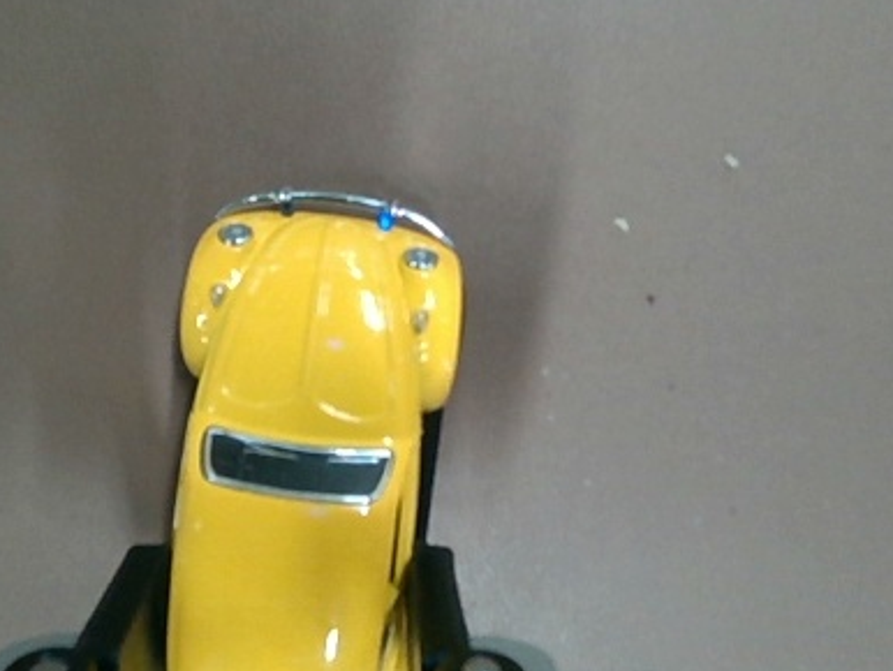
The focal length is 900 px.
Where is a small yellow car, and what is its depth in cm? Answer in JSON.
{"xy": [318, 325], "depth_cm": 13.9}
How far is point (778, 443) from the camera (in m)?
0.173
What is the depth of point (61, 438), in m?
0.169
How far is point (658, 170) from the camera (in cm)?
16.6
